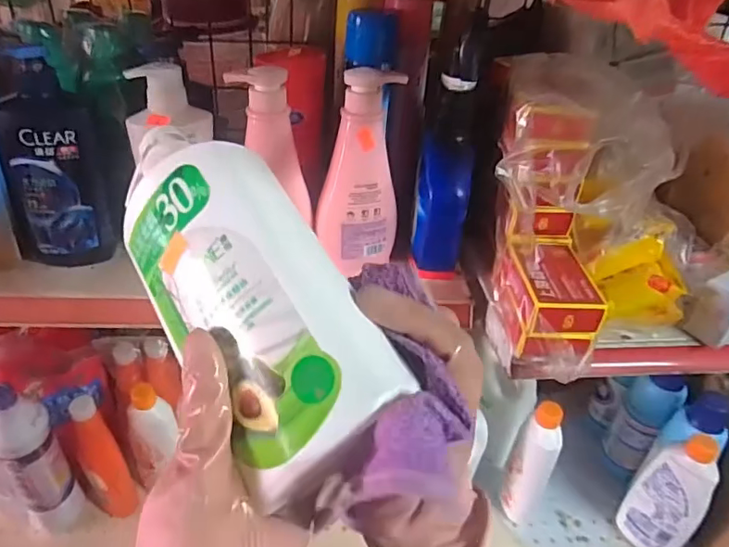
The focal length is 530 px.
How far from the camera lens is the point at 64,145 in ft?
1.565

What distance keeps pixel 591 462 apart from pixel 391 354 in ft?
2.637

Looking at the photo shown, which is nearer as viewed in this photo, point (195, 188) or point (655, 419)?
point (195, 188)

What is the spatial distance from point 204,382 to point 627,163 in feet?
1.547

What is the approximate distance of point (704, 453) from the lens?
2.326ft

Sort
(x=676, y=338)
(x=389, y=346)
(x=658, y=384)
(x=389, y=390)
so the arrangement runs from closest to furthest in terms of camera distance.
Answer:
(x=389, y=390)
(x=389, y=346)
(x=676, y=338)
(x=658, y=384)

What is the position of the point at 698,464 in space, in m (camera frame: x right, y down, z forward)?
(0.408, 0.233, 0.704)

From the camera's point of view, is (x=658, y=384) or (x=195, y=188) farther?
(x=658, y=384)

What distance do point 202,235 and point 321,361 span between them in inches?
3.45

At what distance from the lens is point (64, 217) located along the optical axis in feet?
1.695

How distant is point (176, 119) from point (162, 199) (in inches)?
9.75

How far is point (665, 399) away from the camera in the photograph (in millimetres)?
796

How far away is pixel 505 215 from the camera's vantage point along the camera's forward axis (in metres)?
0.539

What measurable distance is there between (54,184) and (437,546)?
0.466 metres

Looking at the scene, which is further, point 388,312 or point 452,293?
point 452,293

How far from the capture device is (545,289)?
0.484 m

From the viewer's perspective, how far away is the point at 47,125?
1.596 feet

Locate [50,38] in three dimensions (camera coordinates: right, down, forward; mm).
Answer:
(-328, -245, 511)

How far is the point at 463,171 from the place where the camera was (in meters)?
0.531

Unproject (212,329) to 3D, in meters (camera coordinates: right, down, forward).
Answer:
(-0.070, 0.025, 0.239)

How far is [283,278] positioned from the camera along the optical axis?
0.768ft

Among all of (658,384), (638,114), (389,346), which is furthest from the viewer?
(658,384)

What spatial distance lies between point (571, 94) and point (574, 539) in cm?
65.9
